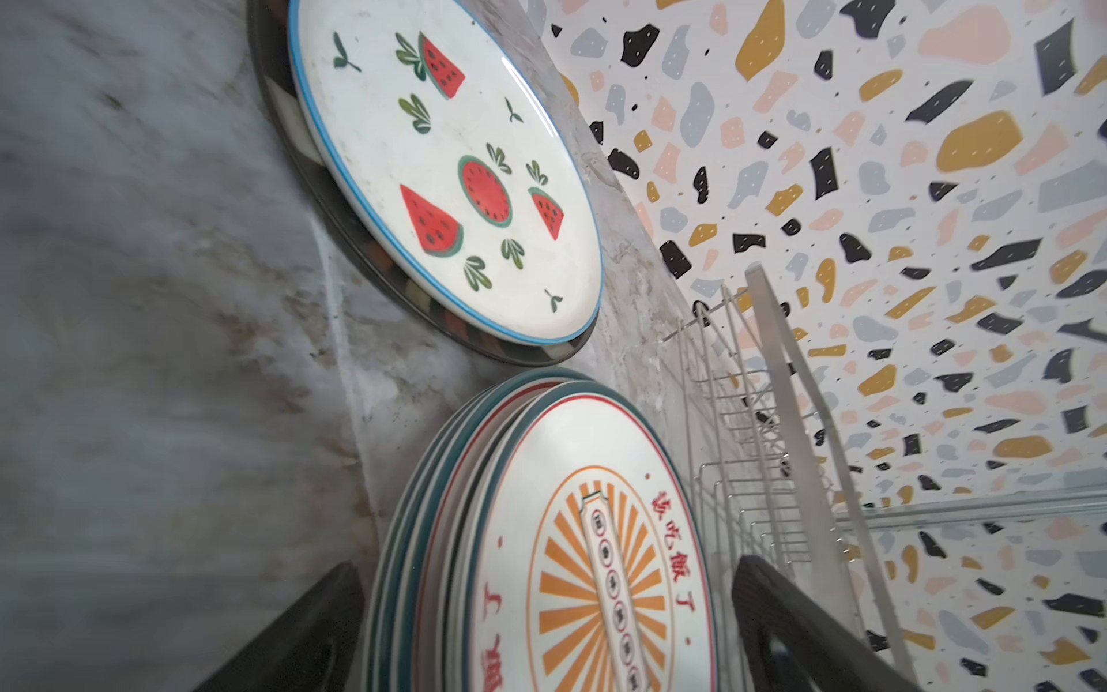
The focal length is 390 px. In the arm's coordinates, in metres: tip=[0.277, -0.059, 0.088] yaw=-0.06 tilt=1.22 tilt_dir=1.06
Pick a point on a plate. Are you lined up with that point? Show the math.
Plate: at (447, 160)
Going straight down, the gripper lands at: (466, 593)
Error right in the picture ≈ -0.019 m
Error up in the picture ≈ 0.189 m
Picture right, in the arm's axes = (cos(yaw), sin(yaw)) = (cos(-0.06), sin(-0.06)) = (0.998, -0.060)
Picture up, in the arm's axes = (-sin(yaw), cos(yaw)) = (0.060, 0.998)
Move = error right * picture right + error up * picture up = -0.019 * (0.998, -0.060) + 0.189 * (0.060, 0.998) = (-0.008, 0.190) m
New position = tip + move = (0.277, -0.059) + (-0.008, 0.190) = (0.269, 0.131) m
Length of the move = sqrt((-0.008)^2 + 0.190^2) = 0.190 m
Lined up (within 0.02 m)? 0.190 >= 0.02, so no
